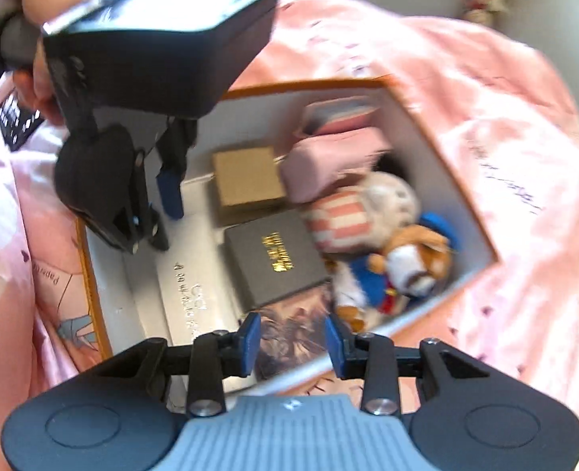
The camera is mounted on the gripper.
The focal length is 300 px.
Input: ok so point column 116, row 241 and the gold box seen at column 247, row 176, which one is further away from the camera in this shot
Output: gold box seen at column 247, row 176
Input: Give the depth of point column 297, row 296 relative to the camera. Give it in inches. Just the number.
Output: 9.8
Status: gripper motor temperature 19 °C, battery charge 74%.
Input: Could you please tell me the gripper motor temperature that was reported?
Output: The reported gripper motor temperature is 19 °C.
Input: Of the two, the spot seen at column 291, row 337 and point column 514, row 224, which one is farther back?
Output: point column 514, row 224
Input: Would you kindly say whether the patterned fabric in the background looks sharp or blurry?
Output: The patterned fabric in the background looks somewhat blurry.
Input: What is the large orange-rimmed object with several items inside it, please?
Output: An open white box
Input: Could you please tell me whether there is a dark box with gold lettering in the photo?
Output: Yes, there is a dark box with gold lettering on it.
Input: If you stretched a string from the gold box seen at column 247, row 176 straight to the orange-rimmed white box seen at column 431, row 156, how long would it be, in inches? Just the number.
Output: 6.6
